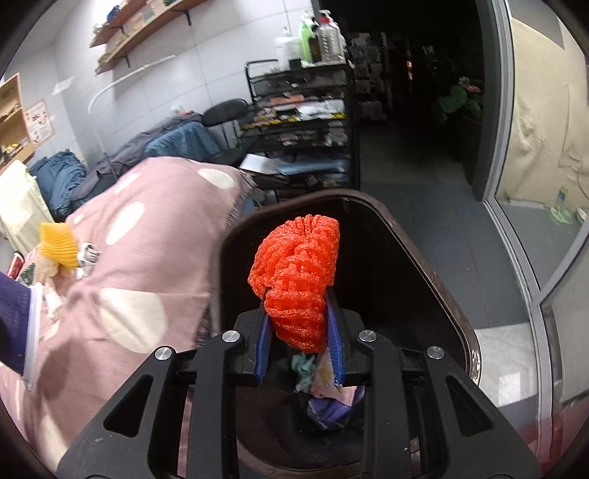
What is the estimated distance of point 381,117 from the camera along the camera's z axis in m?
2.575

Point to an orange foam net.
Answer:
(298, 276)

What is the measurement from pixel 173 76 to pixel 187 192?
144.0cm

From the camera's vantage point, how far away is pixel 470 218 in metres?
1.076

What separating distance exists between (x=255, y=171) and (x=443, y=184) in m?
1.389

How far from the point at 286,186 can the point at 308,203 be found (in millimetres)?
437

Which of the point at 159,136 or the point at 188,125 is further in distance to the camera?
the point at 188,125

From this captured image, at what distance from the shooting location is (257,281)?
0.396ft

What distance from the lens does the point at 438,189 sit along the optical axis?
1341 millimetres

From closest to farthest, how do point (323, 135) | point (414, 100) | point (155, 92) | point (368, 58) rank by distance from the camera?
point (323, 135)
point (155, 92)
point (368, 58)
point (414, 100)

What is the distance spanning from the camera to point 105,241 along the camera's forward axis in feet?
0.759

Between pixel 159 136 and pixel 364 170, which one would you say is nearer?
pixel 159 136

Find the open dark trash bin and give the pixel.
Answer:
(434, 272)

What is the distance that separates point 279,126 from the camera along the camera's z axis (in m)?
0.599

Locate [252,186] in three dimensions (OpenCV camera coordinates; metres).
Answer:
(-0.101, -0.110, 0.478)

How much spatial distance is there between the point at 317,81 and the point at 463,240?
103.6 cm

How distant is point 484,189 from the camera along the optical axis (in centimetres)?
107.7

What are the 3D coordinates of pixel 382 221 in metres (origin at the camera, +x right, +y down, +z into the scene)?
(0.095, -0.018, 0.246)

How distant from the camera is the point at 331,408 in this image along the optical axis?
291 mm
